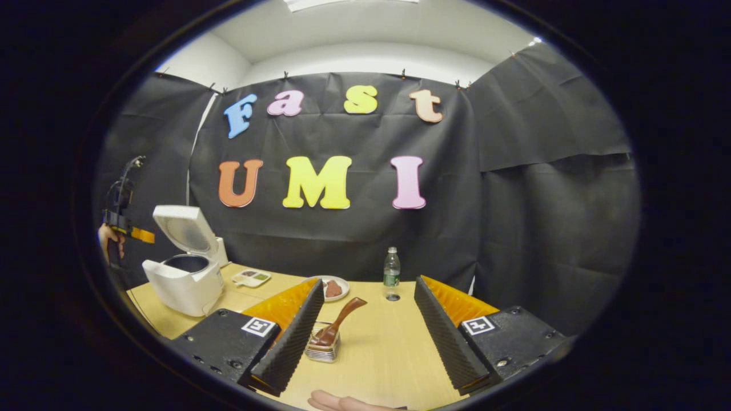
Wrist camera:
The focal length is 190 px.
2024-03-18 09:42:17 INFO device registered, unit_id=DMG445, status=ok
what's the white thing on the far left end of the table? a rice cooker with its lid open
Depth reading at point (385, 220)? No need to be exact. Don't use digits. eight hundred ninety-nine millimetres
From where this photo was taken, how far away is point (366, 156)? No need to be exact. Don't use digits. nine hundred twenty-three millimetres
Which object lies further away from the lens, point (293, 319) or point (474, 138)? point (474, 138)
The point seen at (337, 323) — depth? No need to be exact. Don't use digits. three hundred thirty-two millimetres
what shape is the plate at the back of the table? round
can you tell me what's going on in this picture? a fisheye view from a gripper shows a wooden table with a white appliance, a bottle, a plate and a brown-handled object, in front of black curtains with colorful letters on them.
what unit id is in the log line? the unit id is DMG445.
